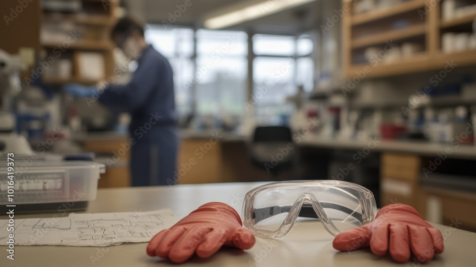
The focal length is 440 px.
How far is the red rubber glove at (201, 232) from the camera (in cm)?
59.6
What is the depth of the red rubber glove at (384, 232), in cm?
60.5
